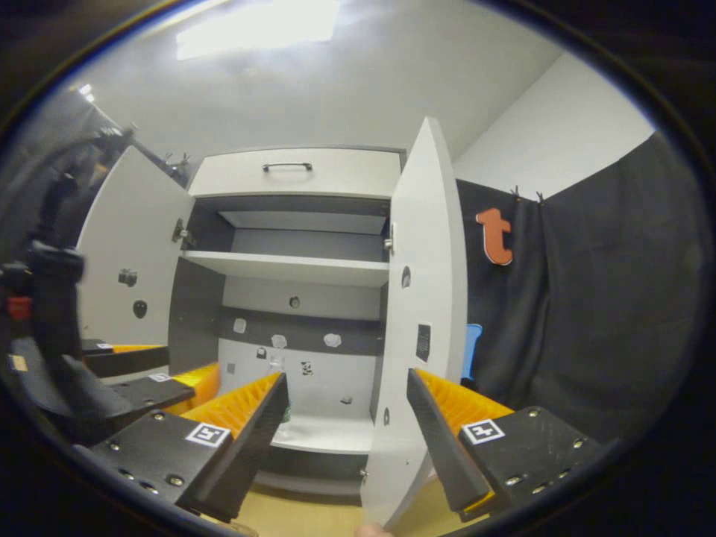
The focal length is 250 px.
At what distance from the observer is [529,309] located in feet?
2.546

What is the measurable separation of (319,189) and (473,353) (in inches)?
30.95

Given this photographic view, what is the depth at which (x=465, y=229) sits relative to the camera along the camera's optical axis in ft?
2.813

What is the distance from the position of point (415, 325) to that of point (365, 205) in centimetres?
33.1

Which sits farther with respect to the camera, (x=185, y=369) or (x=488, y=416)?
(x=185, y=369)

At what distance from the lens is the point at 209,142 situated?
1.643 meters

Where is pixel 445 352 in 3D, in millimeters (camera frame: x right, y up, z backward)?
(73, -78, -177)

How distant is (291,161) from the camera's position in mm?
483

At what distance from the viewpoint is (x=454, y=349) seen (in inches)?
6.80

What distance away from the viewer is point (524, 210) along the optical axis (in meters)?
0.896

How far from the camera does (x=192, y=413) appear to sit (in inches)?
2.81

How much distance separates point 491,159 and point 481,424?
1.964 m

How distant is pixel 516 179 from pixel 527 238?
0.636 metres

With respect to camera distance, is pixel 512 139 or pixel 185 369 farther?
pixel 512 139

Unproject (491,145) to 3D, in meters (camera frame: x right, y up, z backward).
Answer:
(1.064, 1.100, -1.431)

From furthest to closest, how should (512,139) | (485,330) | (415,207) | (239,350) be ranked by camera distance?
(512,139) → (485,330) → (239,350) → (415,207)

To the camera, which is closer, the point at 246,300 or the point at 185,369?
the point at 185,369

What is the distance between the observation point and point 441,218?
0.214 m

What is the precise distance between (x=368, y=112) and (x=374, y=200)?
1.575 meters

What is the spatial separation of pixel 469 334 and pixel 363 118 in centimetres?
183.3

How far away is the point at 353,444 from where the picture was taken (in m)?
0.424

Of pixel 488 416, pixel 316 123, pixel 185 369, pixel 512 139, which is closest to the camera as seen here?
pixel 488 416

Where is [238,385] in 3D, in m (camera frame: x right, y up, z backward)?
(-0.377, -0.424, -0.606)
